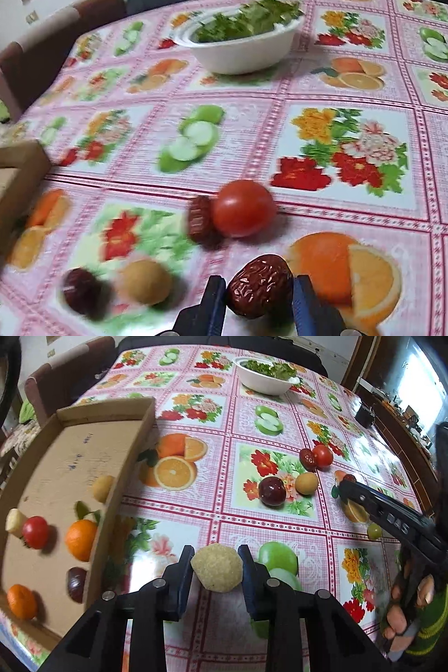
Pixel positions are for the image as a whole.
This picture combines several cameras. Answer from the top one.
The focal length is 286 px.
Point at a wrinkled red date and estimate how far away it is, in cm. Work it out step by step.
Position in the image: (259, 291)
Opposite edges: (247, 264), (272, 313)
Size in pixels = √((272 - 247)² + (313 - 264)²) = 55 px
Physical size ≈ 2.3 cm
Depth = focal length × physical size / size in pixels = 286 × 2.3 / 55 = 12.0 cm
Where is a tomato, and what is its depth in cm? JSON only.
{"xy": [243, 208], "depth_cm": 14.8}
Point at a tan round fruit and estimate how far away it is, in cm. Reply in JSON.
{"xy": [142, 282], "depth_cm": 13.2}
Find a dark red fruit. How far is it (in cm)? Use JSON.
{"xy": [81, 290], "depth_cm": 13.6}
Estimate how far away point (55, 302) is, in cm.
15.3
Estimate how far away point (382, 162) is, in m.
0.182
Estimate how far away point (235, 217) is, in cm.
14.9
